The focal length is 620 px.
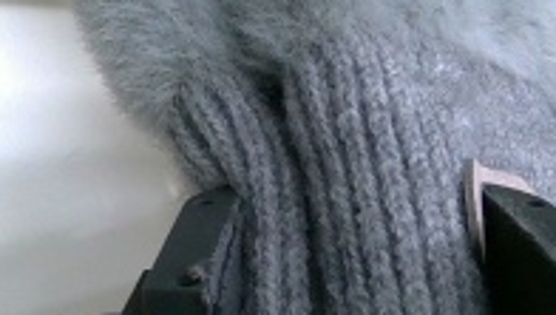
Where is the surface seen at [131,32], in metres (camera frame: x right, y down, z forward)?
(-0.024, -0.021, 0.106)

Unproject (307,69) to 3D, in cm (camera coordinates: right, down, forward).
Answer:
(0.5, -1.4, 9.8)

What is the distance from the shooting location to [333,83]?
0.315ft

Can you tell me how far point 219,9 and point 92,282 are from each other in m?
0.142

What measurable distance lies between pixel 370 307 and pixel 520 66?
60mm

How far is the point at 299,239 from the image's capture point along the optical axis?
9.3 cm

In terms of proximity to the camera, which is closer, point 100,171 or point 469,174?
point 469,174

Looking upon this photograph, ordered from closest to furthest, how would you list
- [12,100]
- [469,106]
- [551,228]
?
[551,228]
[469,106]
[12,100]

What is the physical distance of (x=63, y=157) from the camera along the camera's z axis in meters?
0.241

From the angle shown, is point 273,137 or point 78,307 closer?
point 273,137

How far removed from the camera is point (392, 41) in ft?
0.328

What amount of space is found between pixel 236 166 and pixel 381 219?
0.024 metres

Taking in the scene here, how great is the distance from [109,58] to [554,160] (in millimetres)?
82

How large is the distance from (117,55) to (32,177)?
0.140 meters

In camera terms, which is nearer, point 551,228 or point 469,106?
point 551,228

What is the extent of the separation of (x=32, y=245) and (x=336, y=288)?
15.9 cm

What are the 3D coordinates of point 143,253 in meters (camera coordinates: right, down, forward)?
(-0.051, 0.037, 0.237)

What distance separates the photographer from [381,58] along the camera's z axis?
98 mm

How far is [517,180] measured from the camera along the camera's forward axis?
0.322 ft

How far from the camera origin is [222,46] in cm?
10.7

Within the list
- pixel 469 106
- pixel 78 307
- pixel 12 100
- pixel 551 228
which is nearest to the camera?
pixel 551 228

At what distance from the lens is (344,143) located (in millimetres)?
93

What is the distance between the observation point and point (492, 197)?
90 mm
